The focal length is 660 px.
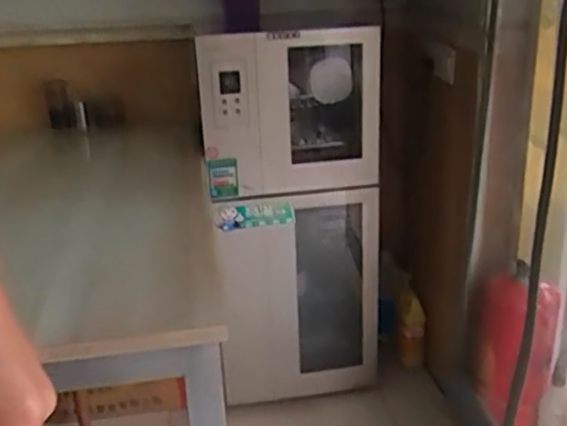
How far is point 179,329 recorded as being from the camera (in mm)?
800

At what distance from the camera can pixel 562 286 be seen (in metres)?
1.335

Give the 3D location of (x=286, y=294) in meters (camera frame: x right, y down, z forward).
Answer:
(0.007, 0.202, 1.643)

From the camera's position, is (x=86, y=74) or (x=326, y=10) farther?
(x=86, y=74)

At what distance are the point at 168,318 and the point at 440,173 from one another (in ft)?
3.032

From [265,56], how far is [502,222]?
60.9cm

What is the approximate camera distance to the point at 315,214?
5.236 ft

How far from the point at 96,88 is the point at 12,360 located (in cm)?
149.0

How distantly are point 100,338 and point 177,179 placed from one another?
0.901 meters

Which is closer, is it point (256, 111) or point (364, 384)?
point (256, 111)

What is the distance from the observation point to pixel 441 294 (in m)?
1.614

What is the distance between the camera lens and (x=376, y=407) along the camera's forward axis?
1.716 metres

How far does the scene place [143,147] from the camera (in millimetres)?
1717

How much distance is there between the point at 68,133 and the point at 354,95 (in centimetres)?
76.1

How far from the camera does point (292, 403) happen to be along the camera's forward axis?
1710 millimetres

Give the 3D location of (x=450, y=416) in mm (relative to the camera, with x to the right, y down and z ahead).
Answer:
(416, 507, 1652)

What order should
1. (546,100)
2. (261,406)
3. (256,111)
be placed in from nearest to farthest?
1. (546,100)
2. (256,111)
3. (261,406)

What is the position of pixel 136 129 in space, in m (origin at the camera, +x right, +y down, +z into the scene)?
(-0.381, -0.217, 1.723)

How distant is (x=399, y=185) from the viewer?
5.819 ft

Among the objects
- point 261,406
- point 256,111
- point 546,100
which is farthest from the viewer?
point 261,406

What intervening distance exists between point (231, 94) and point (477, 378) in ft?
2.692

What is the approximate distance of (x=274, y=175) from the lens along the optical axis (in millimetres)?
1535
